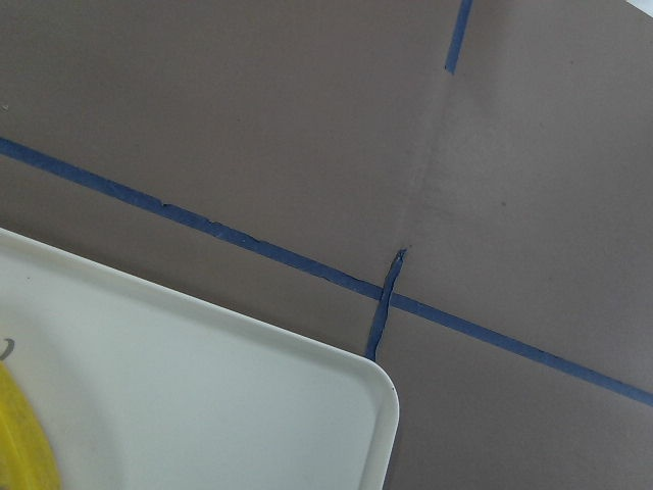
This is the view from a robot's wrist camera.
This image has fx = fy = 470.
> I'm wondering how far the surface at x=290, y=189 is from the surface at x=29, y=184.
16.4 centimetres
> What's the spatial distance between the surface at x=490, y=410 and the surface at x=50, y=90?
37.4 centimetres
> Report the depth difference of the surface at x=585, y=429 with respect to the surface at x=29, y=184.
8.3 centimetres
> what is distance of the surface at x=290, y=189 to the camera
34.0 centimetres
